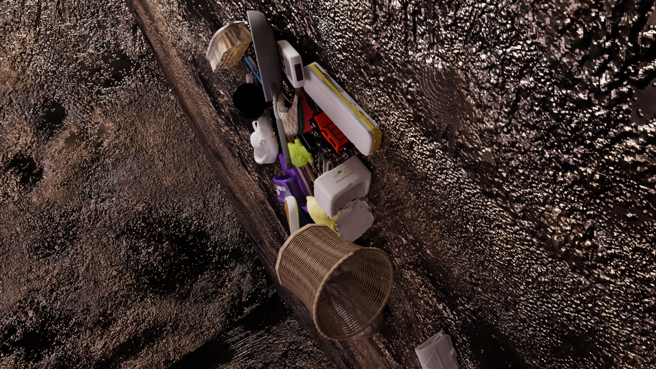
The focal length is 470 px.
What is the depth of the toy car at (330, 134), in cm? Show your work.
Opposite edges: (313, 115), (344, 147)
Actual size across the view ≈ 8.4 cm
Size in pixels = √((344 − 313)² + (147 − 115)²) = 45 px
Depth = focal length × actual size ÷ size in pixels = 470 × 8.4 ÷ 45 = 87.7 cm
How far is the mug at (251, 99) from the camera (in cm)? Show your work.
Opposite edges: (239, 85), (260, 116)
Actual size across the view ≈ 9.9 cm
Size in pixels = √((260 − 239)² + (116 − 85)²) = 37 px
Depth = focal length × actual size ÷ size in pixels = 470 × 9.9 ÷ 37 = 125.8 cm
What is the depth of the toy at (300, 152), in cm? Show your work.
Opposite edges: (294, 140), (305, 165)
Actual size across the view ≈ 6.9 cm
Size in pixels = √((305 − 294)² + (165 − 140)²) = 27 px
Depth = focal length × actual size ÷ size in pixels = 470 × 6.9 ÷ 27 = 120.1 cm
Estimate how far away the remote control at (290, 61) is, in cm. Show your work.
Opposite edges: (286, 40), (297, 88)
Actual size across the view ≈ 9.2 cm
Size in pixels = √((297 − 286)² + (88 − 40)²) = 49 px
Depth = focal length × actual size ÷ size in pixels = 470 × 9.2 ÷ 49 = 88.2 cm
